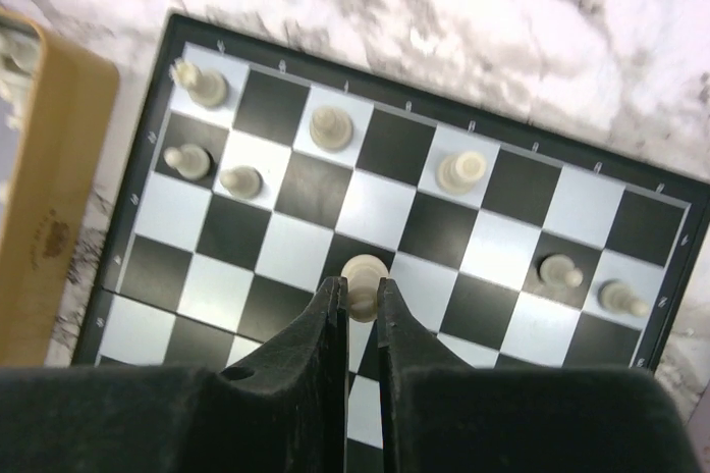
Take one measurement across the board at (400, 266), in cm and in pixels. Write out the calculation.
True span: about 27.8 cm
Edge pixels: (121, 187), (664, 341)
Apparent span = sqrt((664 - 121)^2 + (341 - 187)^2) = 564 px
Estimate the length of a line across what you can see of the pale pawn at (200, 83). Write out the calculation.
True span: about 2.8 cm
Edge pixels: (171, 69), (225, 96)
Apparent span = sqrt((225 - 171)^2 + (96 - 69)^2) = 60 px
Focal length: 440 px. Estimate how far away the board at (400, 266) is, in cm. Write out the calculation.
Depth = focal length * true span / apparent span = 440 * 27.8 / 564 = 21.7 cm
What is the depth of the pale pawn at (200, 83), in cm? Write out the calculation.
Depth = focal length * true span / apparent span = 440 * 2.8 / 60 = 20.5 cm
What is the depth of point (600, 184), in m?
0.21
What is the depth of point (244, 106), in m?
0.21
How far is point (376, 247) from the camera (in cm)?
21.5
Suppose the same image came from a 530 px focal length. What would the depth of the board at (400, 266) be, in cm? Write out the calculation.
Depth = focal length * true span / apparent span = 530 * 27.8 / 564 = 26.1 cm
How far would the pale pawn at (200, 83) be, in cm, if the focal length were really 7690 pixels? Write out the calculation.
Depth = focal length * true span / apparent span = 7690 * 2.8 / 60 = 358.9 cm
